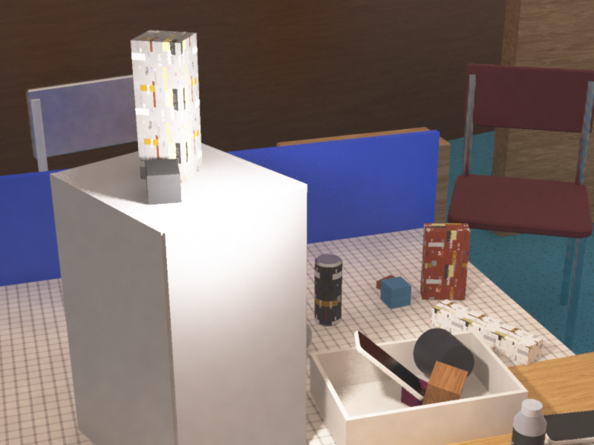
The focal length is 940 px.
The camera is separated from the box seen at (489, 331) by 1.73m.
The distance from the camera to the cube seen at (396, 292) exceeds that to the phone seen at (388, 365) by 0.37m.
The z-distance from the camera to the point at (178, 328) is 1.22m.
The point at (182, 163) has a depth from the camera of 1.30m.
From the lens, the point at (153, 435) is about 1.32m away.
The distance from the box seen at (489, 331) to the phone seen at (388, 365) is 0.30m.
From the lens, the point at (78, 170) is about 1.36m away.
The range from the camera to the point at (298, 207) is 1.30m.
